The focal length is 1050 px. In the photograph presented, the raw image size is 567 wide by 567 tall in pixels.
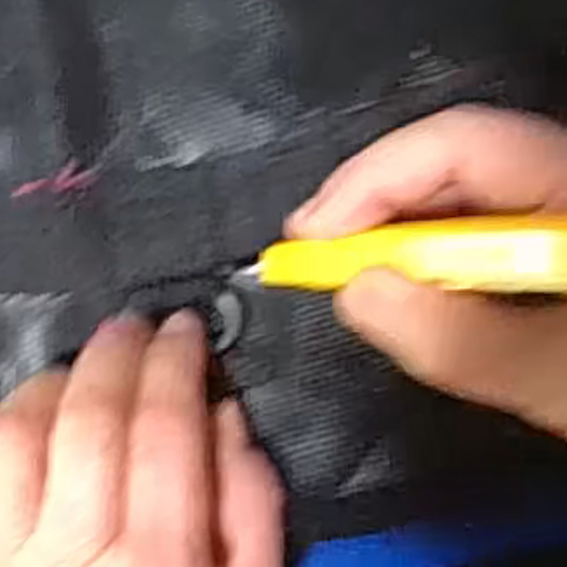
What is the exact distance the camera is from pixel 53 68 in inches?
13.20

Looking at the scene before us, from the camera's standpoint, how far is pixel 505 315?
0.833 ft

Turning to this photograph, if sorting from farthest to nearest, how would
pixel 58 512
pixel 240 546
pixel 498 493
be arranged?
pixel 498 493
pixel 240 546
pixel 58 512

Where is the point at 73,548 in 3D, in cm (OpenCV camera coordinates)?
(-5.7, 7.3, 28.5)

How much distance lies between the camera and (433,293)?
25.9 cm

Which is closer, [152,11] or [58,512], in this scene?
[58,512]

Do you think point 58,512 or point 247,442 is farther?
point 247,442

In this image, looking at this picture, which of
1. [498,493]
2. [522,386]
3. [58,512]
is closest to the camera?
[522,386]

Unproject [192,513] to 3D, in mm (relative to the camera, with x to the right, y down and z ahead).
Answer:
(-26, 64, 291)

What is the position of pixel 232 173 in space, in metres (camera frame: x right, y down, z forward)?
(-0.017, -0.036, 0.338)

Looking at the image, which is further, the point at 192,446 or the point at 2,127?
the point at 2,127

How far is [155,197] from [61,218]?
0.102 ft

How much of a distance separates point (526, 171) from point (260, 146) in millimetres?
98

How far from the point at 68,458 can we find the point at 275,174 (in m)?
0.114

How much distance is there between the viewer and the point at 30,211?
13.11 inches

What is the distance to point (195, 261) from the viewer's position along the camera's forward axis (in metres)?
0.343

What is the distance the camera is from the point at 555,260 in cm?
24.3

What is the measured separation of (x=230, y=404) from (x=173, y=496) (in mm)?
43

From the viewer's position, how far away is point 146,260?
13.44 inches

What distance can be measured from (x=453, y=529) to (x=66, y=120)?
0.224m

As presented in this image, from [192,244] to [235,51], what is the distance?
0.064 metres

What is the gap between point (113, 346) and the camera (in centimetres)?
31.5

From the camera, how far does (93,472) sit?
0.933 feet
